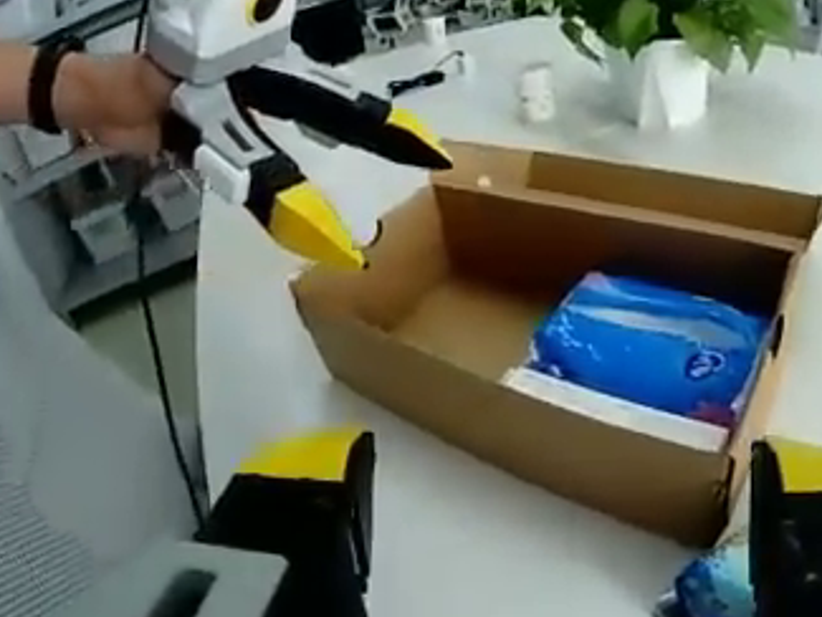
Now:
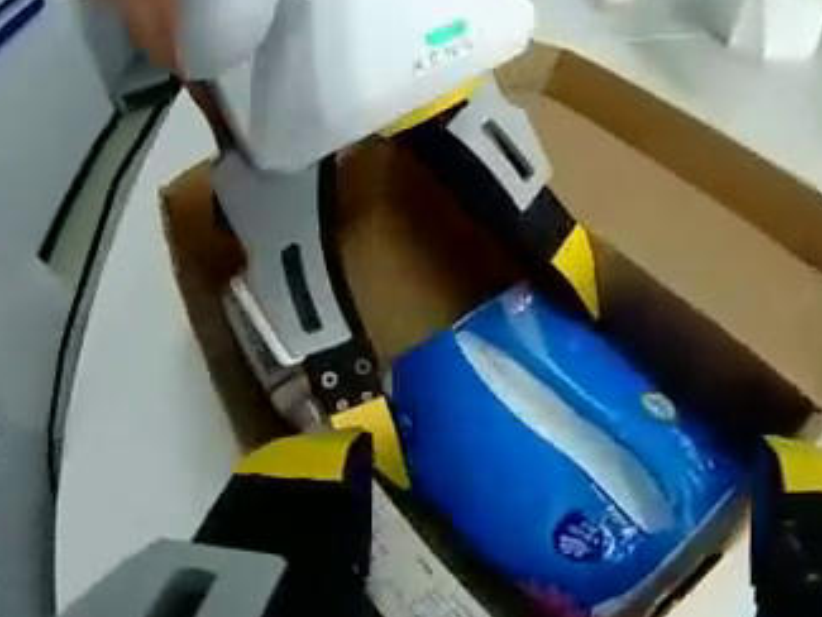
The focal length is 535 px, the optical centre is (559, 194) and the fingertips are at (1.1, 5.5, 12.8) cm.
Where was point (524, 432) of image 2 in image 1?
[635, 333]
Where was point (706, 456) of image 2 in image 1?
[746, 312]
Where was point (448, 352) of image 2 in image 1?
[563, 317]
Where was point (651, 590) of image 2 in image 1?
[752, 382]
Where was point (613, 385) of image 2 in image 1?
[671, 296]
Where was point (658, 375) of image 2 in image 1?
[694, 289]
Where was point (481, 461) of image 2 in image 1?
[618, 363]
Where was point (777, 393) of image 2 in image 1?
[767, 257]
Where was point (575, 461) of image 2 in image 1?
[673, 333]
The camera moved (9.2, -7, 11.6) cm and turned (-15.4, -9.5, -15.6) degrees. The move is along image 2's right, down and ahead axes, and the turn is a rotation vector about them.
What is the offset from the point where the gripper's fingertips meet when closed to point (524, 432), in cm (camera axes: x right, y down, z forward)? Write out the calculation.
In image 1: (635, 333)
Lens distortion: significant, but it mostly cancels in the depth
With the camera's turn undone = (635, 333) rotated by (15.4, 9.5, 15.6) degrees = (702, 217)
Shift in y = 217 − 432 = -215 px
Pixels from centre = 217 − 194 = 23 px
Depth = (focal length × move down − pixels from centre × move ahead) / shift = (535 × (-7) − 23 × 11.6) / (-215) = (-3745 − 266.8) / (-215) = -4011.8 / (-215) = 18.7 cm
Right of the camera ≈ -1.3 cm
Down from the camera ≈ 9.0 cm
Offset = (right, down, depth) − fingertips = (-1.3, 9.0, 18.7) − (1.1, 5.5, 12.8) = (-2.4, 3.5, 5.9) cm
Between the fingers? no
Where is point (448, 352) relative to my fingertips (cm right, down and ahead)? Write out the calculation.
In image 1: (563, 317)
Lens distortion: small
With the camera's turn undone = (563, 317) rotated by (15.4, 9.5, 15.6) degrees = (637, 182)
Shift in x = 637 − 448 = 189 px
Pixels from centre = 637 − 559 = 78 px
Depth = (focal length × move right − pixels from centre × move ahead) / shift = (535 × 9.2 − 78 × 11.6) / 189 = (4922 − 904.8) / 189 = 4017.2 / 189 = 21.3 cm
Right of the camera ≈ -4.6 cm
Down from the camera ≈ 6.6 cm
Offset = (right, down, depth) − fingertips = (-4.6, 6.6, 21.3) − (1.1, 5.5, 12.8) = (-5.7, 1.1, 8.5) cm
Between the fingers? no
